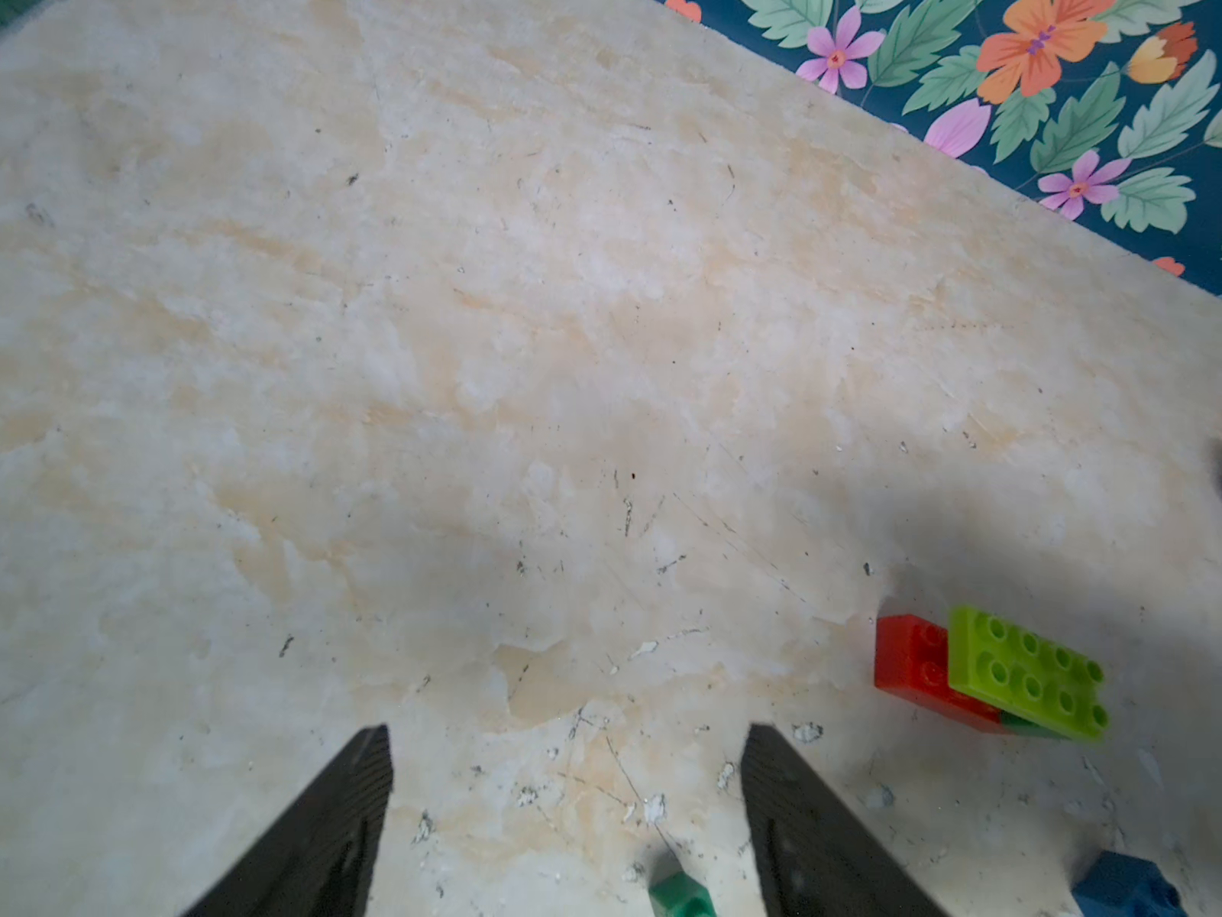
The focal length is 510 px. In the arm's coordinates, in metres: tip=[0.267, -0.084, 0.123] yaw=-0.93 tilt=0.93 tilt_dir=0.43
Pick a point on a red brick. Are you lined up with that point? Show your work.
Red brick: pixel (907, 664)
Spot straight below the gripper: (495, 732)
Error right in the image ≈ 0.180 m
Error up in the image ≈ 0.024 m
Image right, in the arm's axes = (cos(yaw), sin(yaw)) = (cos(-0.93), sin(-0.93)) = (0.598, -0.802)
Image up, in the arm's axes = (-sin(yaw), cos(yaw)) = (0.802, 0.598)
Move = error right * image right + error up * image up = 0.180 * (0.598, -0.802) + 0.024 * (0.802, 0.598) = (0.127, -0.130) m
New position = tip + move = (0.267, -0.084) + (0.127, -0.130) = (0.394, -0.214) m
Length of the move = sqrt(0.127^2 + (-0.130)^2) = 0.182 m
Lined up (within 0.02 m)? 0.182 >= 0.02, so no
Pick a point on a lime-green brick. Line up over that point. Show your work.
Lime-green brick: pixel (1026, 682)
Spot straight below the gripper: (495, 732)
Error right in the image ≈ 0.205 m
Error up in the image ≈ 0.017 m
Image right, in the arm's axes = (cos(yaw), sin(yaw)) = (cos(-0.93), sin(-0.93)) = (0.598, -0.802)
Image up, in the arm's axes = (-sin(yaw), cos(yaw)) = (0.802, 0.598)
Move = error right * image right + error up * image up = 0.205 * (0.598, -0.802) + 0.017 * (0.802, 0.598) = (0.136, -0.154) m
New position = tip + move = (0.267, -0.084) + (0.136, -0.154) = (0.403, -0.238) m
Length of the move = sqrt(0.136^2 + (-0.154)^2) = 0.205 m
Lined up before the move (within 0.02 m)? 0.205 >= 0.02, so no
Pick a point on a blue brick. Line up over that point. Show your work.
Blue brick: pixel (1126, 885)
Spot straight below the gripper: (495, 732)
Error right in the image ≈ 0.276 m
Error up in the image ≈ -0.057 m
Image right, in the arm's axes = (cos(yaw), sin(yaw)) = (cos(-0.93), sin(-0.93)) = (0.598, -0.802)
Image up, in the arm's axes = (-sin(yaw), cos(yaw)) = (0.802, 0.598)
Move = error right * image right + error up * image up = 0.276 * (0.598, -0.802) + (-0.057) * (0.802, 0.598) = (0.119, -0.255) m
New position = tip + move = (0.267, -0.084) + (0.119, -0.255) = (0.386, -0.339) m
Length of the move = sqrt(0.119^2 + (-0.255)^2) = 0.281 m
Lined up before the move (within 0.02 m)? 0.281 >= 0.02, so no
